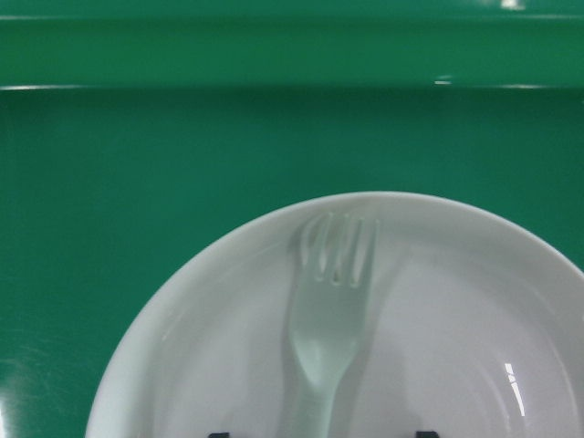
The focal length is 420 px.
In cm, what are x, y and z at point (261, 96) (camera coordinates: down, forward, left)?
(-4.5, 15.4, 1.1)

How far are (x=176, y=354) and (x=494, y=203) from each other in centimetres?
12.5

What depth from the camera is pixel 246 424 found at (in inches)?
5.78

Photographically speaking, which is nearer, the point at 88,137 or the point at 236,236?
the point at 236,236

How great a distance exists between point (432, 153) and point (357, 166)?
0.028 m

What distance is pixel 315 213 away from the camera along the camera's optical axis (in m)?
0.134

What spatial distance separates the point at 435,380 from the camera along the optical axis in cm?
14.9

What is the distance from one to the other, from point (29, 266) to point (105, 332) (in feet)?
0.119

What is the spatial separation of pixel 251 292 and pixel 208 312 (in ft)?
0.051

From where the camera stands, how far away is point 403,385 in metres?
0.149

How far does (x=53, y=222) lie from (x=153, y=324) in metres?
0.057

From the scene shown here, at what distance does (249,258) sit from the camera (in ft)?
0.456

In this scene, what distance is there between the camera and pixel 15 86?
0.496 feet

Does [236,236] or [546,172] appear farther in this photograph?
[546,172]

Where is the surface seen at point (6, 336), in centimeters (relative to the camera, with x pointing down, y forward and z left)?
(4.2, 15.3, 10.3)

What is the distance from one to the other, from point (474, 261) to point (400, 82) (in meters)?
0.068

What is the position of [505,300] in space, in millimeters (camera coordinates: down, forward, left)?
(28, 147, -75)

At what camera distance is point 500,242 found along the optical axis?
141 millimetres

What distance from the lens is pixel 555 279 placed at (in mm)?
141

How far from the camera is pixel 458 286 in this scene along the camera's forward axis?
0.486ft
